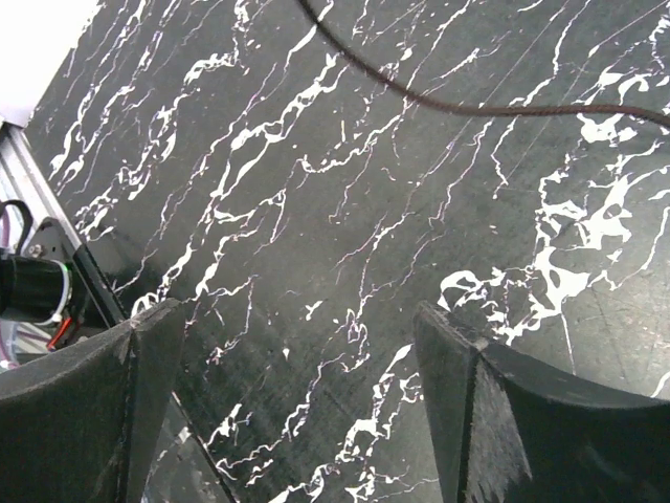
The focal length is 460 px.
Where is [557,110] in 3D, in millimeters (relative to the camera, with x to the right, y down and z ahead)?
(124, -78, 256)

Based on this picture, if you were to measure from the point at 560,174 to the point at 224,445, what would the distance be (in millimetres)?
276

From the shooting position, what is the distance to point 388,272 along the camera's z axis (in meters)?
0.28

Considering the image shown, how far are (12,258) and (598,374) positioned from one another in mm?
454

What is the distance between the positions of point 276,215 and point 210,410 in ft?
0.50

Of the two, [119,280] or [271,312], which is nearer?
[271,312]

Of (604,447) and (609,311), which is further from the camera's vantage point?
(609,311)

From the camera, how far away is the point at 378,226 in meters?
0.29

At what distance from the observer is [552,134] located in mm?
255

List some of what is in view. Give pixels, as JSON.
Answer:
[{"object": "cable", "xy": [506, 110]}]

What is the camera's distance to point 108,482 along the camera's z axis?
0.09 meters

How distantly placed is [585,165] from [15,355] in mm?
552

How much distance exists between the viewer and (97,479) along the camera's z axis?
8.9 centimetres

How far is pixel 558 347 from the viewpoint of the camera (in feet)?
0.76

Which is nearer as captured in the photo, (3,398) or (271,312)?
(3,398)

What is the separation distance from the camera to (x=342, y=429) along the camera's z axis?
276 millimetres

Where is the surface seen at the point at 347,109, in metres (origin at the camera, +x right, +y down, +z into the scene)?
(0.008, -0.102, 0.328)

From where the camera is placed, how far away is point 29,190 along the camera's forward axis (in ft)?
1.76
